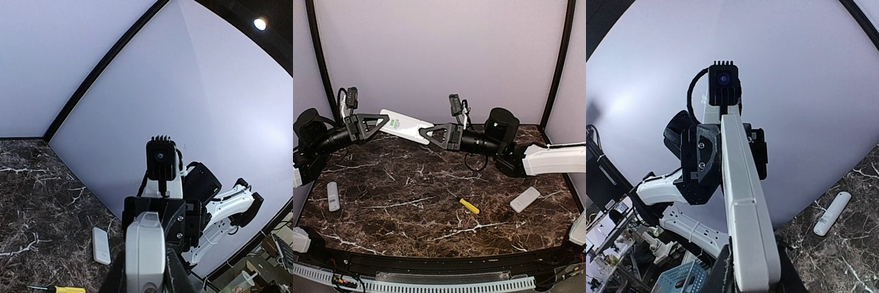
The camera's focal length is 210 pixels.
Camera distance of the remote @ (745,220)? I'd say 8 cm.
